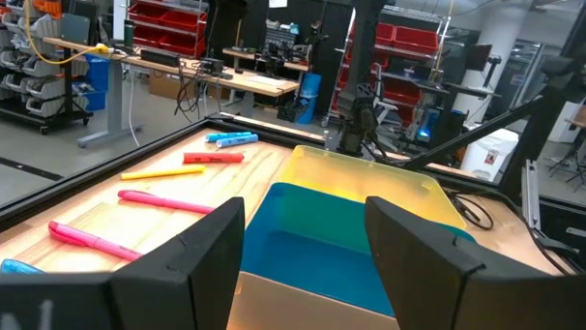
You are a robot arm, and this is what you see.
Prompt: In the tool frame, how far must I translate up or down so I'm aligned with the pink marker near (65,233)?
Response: Down by 13.5 centimeters

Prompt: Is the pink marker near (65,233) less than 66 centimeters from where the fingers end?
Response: Yep

